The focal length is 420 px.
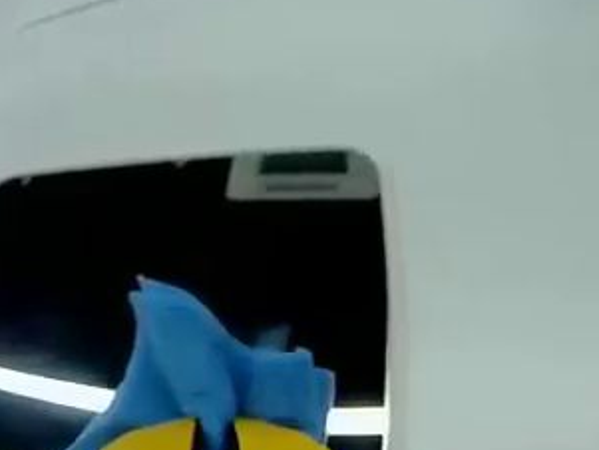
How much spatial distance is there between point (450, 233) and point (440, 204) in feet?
0.052

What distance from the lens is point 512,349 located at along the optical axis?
0.139 meters

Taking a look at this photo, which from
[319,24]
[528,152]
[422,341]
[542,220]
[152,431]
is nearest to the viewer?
[152,431]

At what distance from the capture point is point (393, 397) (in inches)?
5.21

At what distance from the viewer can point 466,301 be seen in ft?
0.499

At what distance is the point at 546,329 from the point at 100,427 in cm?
16.2

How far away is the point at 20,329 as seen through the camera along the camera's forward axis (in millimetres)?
152

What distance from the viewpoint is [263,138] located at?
0.217 meters

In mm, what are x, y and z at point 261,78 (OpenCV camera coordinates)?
(-21, -91, 252)

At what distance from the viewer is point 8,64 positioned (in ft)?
1.155

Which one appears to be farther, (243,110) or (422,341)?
(243,110)

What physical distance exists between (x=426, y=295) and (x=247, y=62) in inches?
7.57

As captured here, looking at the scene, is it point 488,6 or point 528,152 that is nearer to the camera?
point 528,152

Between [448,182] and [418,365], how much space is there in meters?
0.087

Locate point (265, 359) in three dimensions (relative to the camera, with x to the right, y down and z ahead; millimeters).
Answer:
(-9, 38, 115)

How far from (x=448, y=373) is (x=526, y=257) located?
0.203 ft

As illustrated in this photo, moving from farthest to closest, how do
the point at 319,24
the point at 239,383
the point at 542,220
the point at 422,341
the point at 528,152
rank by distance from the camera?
the point at 319,24, the point at 528,152, the point at 542,220, the point at 422,341, the point at 239,383

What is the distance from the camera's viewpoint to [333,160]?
0.194m

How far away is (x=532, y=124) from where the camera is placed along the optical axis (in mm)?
207

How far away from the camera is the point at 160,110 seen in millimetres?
244

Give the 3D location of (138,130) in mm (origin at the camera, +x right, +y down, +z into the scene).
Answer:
(-95, -58, 236)

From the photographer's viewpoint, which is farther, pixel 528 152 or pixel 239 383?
pixel 528 152

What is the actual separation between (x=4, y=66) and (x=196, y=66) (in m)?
0.264
